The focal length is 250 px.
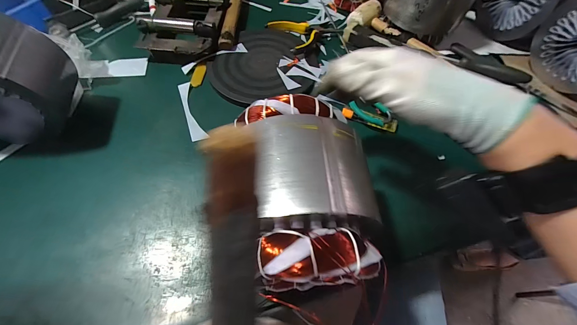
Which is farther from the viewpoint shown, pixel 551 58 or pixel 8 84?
pixel 551 58

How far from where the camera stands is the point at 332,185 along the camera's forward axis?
0.194 metres

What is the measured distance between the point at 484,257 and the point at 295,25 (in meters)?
1.167

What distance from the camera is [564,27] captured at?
43.8cm

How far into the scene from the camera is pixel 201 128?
0.405 meters

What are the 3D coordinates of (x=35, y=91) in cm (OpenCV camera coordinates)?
(-30.9, -8.7, 31.0)

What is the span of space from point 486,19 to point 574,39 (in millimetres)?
173

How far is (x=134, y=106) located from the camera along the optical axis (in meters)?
0.418

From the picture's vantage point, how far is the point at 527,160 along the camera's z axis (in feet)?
0.604

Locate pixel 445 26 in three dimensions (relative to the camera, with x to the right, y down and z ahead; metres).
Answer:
(0.303, -0.262, 0.490)

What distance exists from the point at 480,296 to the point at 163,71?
4.147ft

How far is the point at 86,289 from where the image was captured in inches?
11.27

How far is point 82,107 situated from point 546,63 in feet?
2.679

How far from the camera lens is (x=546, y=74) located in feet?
1.576

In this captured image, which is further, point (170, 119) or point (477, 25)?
point (477, 25)

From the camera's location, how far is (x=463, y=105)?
19.2 cm

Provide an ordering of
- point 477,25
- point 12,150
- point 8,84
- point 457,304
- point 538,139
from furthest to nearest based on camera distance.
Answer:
point 457,304 → point 477,25 → point 12,150 → point 8,84 → point 538,139

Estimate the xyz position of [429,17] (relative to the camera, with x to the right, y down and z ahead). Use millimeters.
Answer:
(253, -259, 457)

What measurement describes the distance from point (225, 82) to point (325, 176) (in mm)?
316

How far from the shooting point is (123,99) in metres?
0.427

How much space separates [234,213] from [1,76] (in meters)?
0.358

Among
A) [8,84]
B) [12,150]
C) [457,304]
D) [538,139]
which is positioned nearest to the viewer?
[538,139]

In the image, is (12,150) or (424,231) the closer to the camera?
(424,231)
